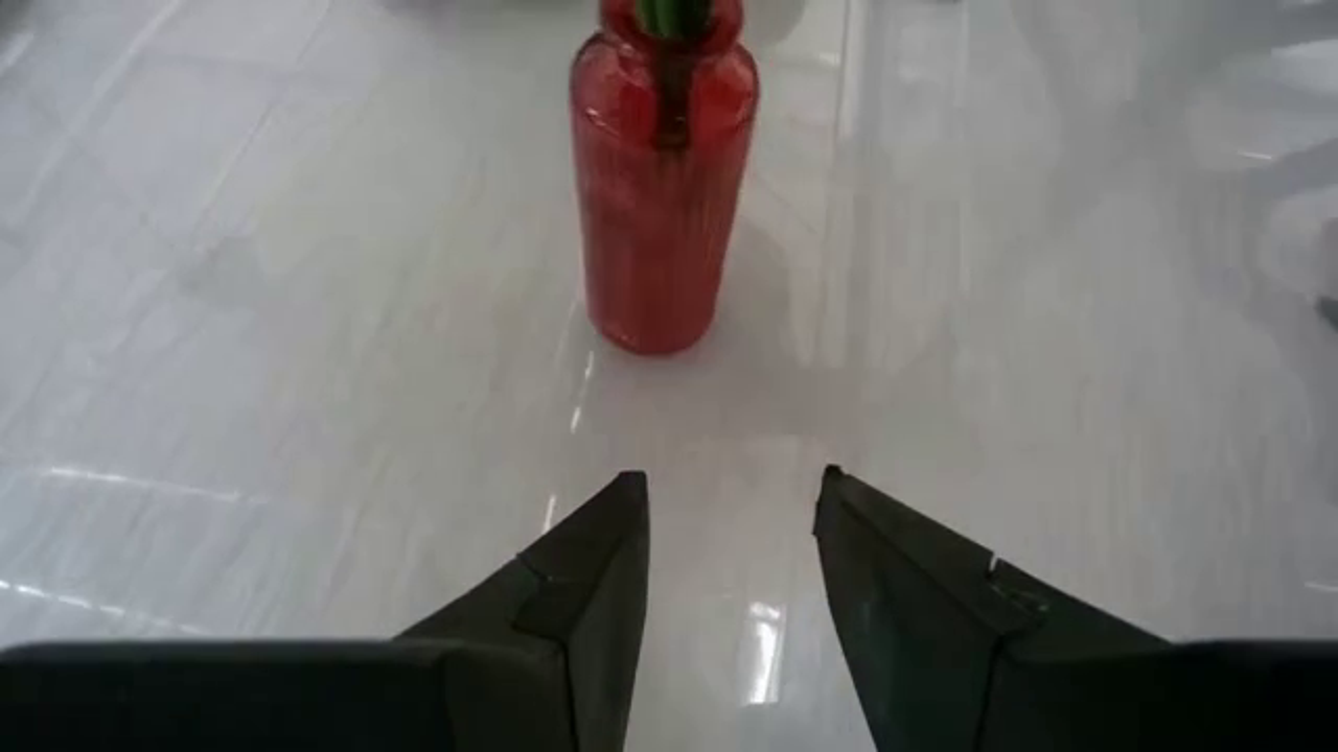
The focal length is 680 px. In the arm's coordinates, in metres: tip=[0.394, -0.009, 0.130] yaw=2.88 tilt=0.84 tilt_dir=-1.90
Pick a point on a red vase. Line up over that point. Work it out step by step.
Red vase: pixel (661, 92)
Spot straight below the gripper: (677, 625)
Error right in the picture ≈ -0.012 m
Error up in the picture ≈ 0.112 m
Picture right, in the arm's axes = (cos(yaw), sin(yaw)) = (cos(2.88), sin(2.88)) = (-0.966, 0.259)
Picture up, in the arm's axes = (-sin(yaw), cos(yaw)) = (-0.259, -0.966)
Move = error right × picture right + error up × picture up = -0.012 × (-0.966, 0.259) + 0.112 × (-0.259, -0.966) = (-0.017, -0.111) m
Target = tip + move = (0.394, -0.009) + (-0.017, -0.111) = (0.377, -0.120) m
Distance to move = √((-0.017)² + (-0.111)²) = 0.112 m
Lined up before moving (within 0.02 m)? 0.112 ≥ 0.02, so no
